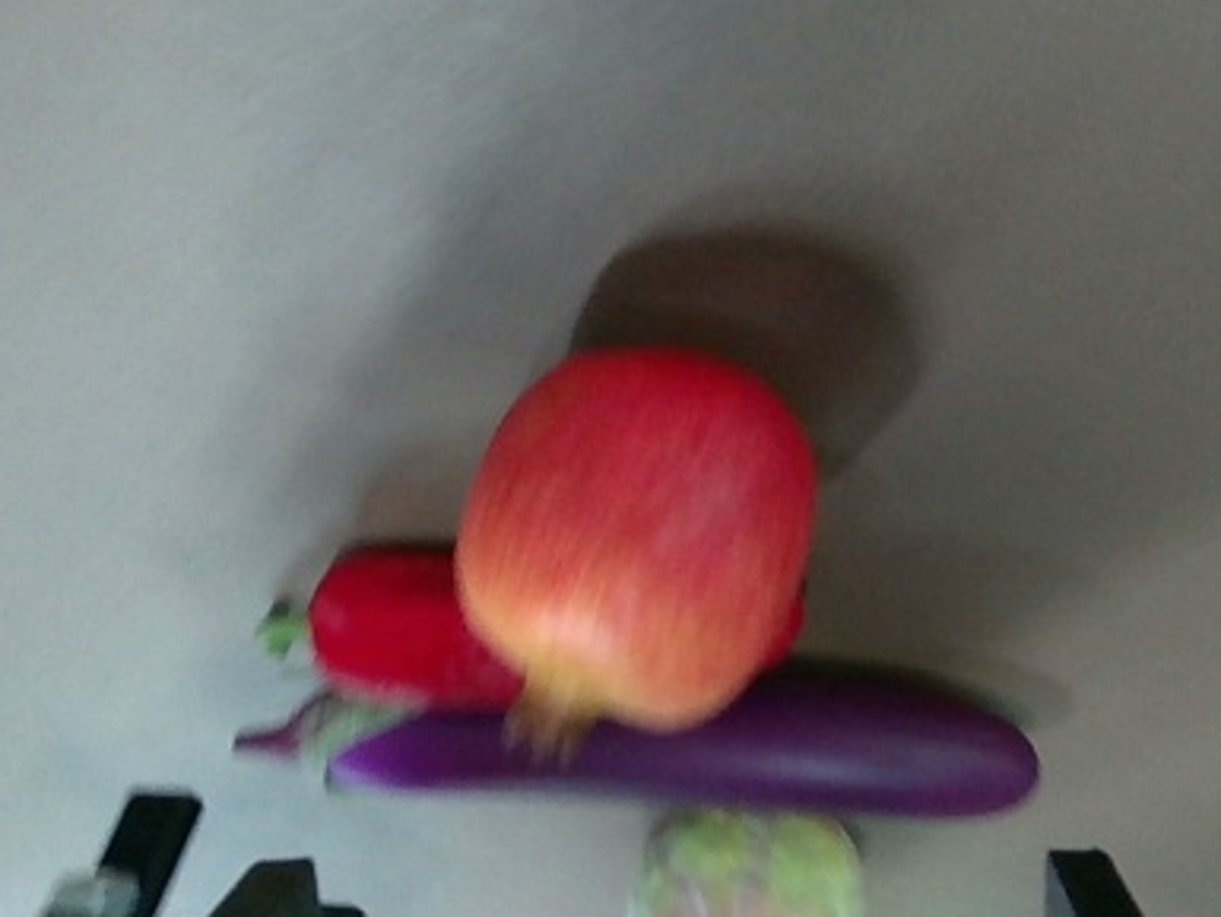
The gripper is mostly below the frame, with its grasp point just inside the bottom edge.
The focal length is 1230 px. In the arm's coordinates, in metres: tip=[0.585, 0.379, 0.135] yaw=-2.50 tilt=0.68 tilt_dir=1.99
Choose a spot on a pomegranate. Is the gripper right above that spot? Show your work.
Pomegranate: pixel (635, 534)
Where the gripper would land: (815, 269)
Gap right in the picture ≈ -0.026 m
Gap up in the picture ≈ -0.021 m
Picture right, in the arm's axes = (cos(yaw), sin(yaw)) = (cos(-2.50), sin(-2.50)) = (-0.801, -0.598)
Picture up, in the arm's axes = (-sin(yaw), cos(yaw)) = (0.598, -0.801)
Move = gap right * picture right + gap up * picture up = -0.026 * (-0.801, -0.598) + (-0.021) * (0.598, -0.801) = (0.008, 0.032) m
New position = tip + move = (0.585, 0.379) + (0.008, 0.032) = (0.593, 0.411) m
Length of the move = sqrt(0.008^2 + 0.032^2) = 0.033 m
Lined up (within 0.02 m)? 0.033 >= 0.02, so no
